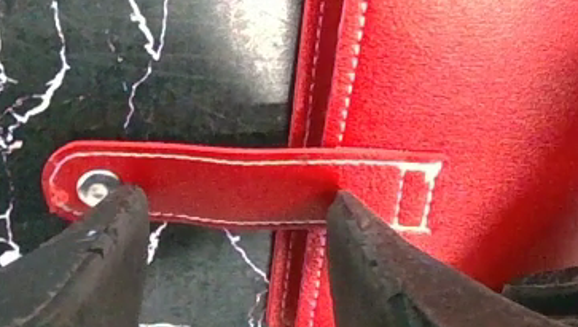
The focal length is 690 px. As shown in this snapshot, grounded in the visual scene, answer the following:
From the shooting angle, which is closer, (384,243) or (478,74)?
(384,243)

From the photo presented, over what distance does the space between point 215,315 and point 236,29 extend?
74 mm

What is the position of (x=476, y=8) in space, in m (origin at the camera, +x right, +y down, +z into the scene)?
(0.036, -0.030, 0.133)

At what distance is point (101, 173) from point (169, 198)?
0.015m

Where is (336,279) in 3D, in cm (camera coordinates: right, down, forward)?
(0.9, 2.2, 13.5)

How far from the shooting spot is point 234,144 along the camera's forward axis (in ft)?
0.510

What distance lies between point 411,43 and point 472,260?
0.057 metres

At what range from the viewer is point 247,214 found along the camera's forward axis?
0.149 m

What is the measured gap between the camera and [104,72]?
0.138 metres

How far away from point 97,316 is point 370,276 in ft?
0.134

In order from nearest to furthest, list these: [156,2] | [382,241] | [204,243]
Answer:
[382,241] < [156,2] < [204,243]

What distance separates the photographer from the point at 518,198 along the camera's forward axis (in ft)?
0.518

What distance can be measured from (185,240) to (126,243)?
38mm

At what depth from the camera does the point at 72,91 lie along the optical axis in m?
0.138

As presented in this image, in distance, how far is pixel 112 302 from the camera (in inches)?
4.51

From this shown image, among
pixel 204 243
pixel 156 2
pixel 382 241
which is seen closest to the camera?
pixel 382 241

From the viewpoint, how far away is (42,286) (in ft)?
0.298

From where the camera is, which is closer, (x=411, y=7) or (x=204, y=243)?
(x=411, y=7)

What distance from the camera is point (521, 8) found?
134 millimetres

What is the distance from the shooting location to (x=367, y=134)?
0.146 meters

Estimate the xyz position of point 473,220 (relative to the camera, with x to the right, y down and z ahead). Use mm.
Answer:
(41, 13, 159)

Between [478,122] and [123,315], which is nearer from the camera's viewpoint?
[123,315]
